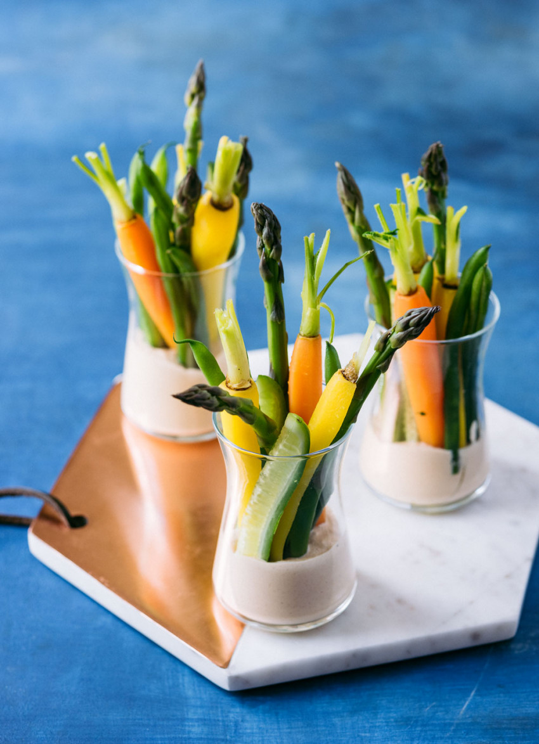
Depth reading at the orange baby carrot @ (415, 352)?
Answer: about 74.7 centimetres
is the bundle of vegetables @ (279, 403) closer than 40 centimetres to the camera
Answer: no
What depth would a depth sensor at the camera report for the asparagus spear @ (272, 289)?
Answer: about 66.1 centimetres
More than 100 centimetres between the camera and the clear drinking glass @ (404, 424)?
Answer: no
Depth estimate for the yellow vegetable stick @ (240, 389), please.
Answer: about 65.8 centimetres
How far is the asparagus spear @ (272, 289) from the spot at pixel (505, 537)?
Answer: about 22.6 centimetres
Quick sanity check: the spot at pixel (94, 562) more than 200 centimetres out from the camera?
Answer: no
